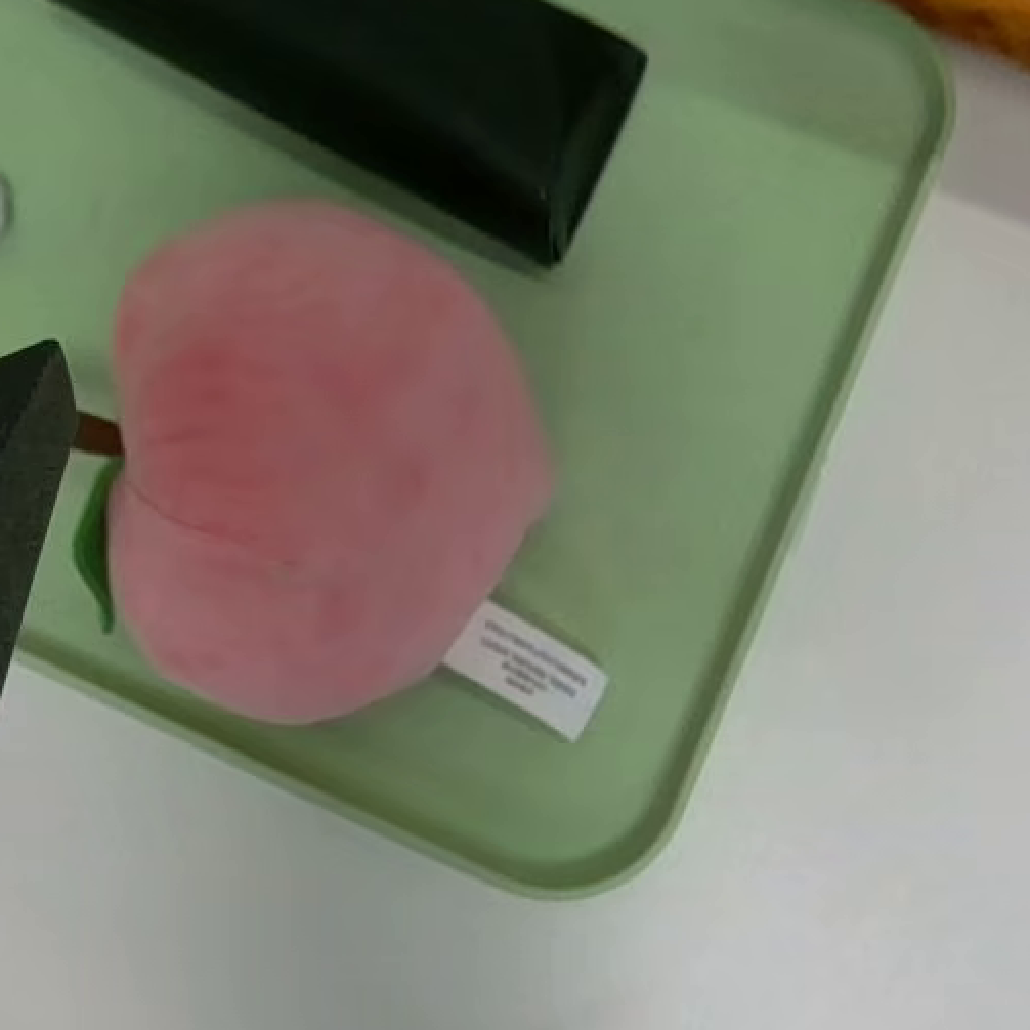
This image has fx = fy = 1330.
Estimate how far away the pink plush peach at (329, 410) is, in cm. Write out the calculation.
Actual size ≈ 12.2 cm
Edges: (329, 205), (329, 717)
Apparent size = 717 - 205 = 512 px
Depth = focal length * actual size / apparent size = 1330 * 12.2 / 512 = 31.7 cm
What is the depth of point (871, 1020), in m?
0.338
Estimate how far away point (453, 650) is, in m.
0.354
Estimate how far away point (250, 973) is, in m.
0.350
